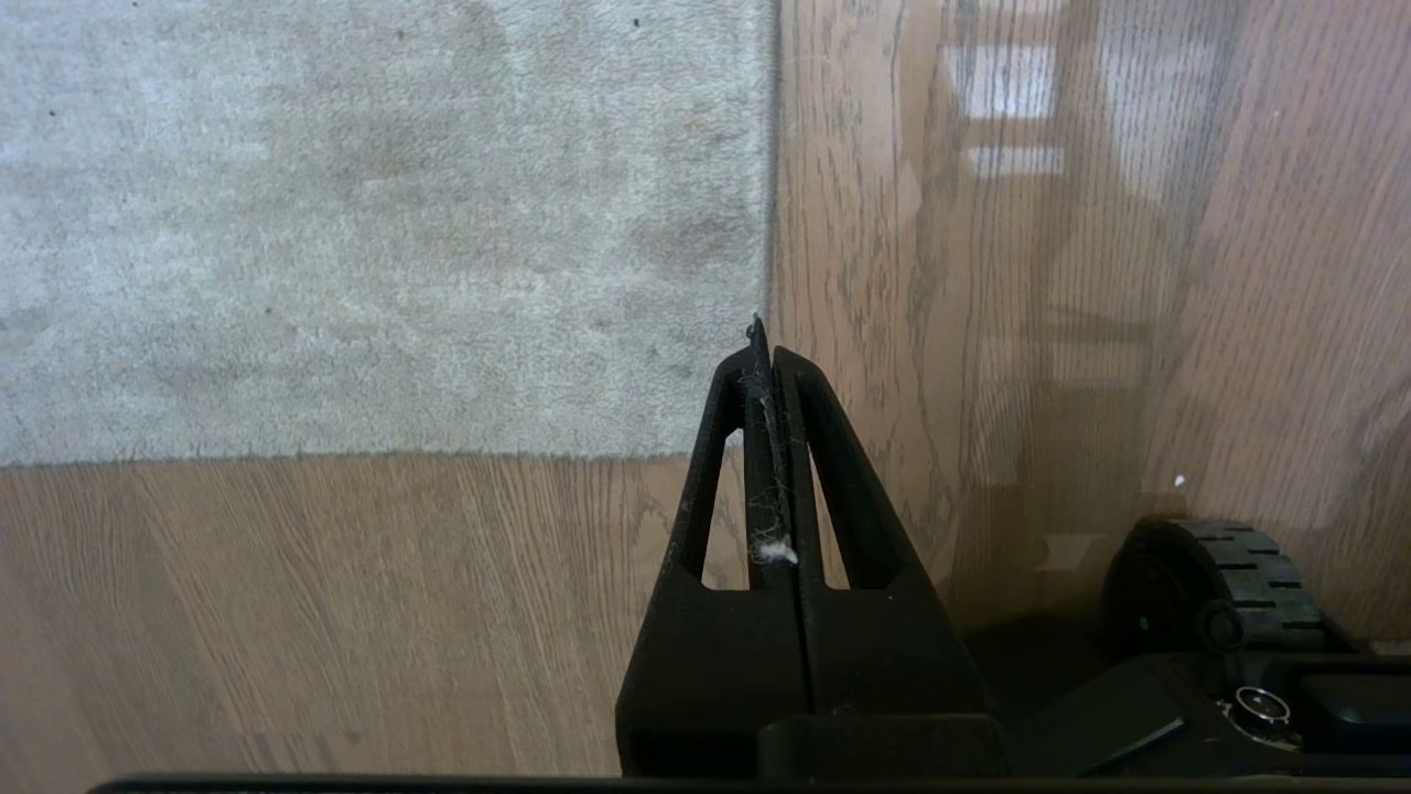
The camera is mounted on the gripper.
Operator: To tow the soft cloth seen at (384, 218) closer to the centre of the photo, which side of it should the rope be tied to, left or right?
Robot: right
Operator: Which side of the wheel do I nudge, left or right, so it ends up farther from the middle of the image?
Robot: left
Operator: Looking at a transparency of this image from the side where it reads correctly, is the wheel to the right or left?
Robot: right
